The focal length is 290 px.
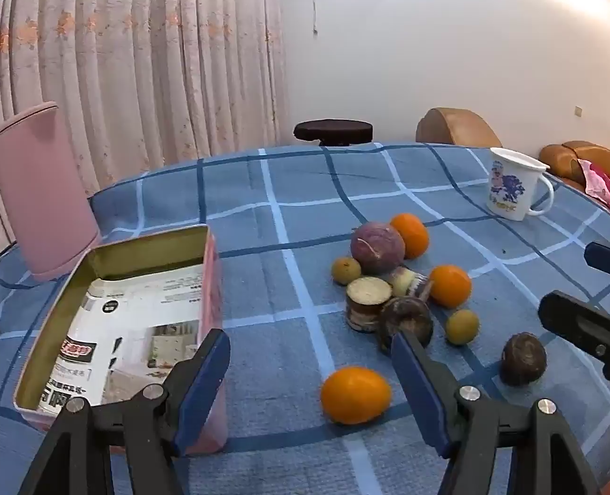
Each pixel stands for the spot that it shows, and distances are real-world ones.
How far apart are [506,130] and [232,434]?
2.918m

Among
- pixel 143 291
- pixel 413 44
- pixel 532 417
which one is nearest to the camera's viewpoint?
pixel 532 417

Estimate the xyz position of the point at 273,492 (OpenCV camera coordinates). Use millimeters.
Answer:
(-17, 129, 111)

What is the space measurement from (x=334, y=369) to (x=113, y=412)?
148 millimetres

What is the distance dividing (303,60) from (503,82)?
1.825 metres

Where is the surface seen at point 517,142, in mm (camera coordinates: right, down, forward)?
(1972, -1007, 2027)

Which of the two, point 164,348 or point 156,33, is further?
point 156,33

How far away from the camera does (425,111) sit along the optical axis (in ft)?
7.239

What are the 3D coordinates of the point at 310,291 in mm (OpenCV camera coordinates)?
(5, 39, 253)

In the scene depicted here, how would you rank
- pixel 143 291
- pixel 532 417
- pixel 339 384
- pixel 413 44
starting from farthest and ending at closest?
pixel 413 44 > pixel 143 291 > pixel 339 384 > pixel 532 417

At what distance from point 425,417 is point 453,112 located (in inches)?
66.33

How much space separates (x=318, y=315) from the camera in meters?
0.228

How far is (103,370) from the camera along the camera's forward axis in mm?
173

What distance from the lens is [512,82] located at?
5.817ft

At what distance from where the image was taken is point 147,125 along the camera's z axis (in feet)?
3.618

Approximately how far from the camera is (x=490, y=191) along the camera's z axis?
38.4 cm

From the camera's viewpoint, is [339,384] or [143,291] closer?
[339,384]

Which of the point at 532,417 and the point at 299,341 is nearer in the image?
the point at 532,417

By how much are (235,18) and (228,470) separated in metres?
2.227

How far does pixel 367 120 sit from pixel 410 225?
2.448 meters

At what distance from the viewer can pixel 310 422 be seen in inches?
5.92

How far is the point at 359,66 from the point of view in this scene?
7.072ft

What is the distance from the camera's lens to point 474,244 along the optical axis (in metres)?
0.294
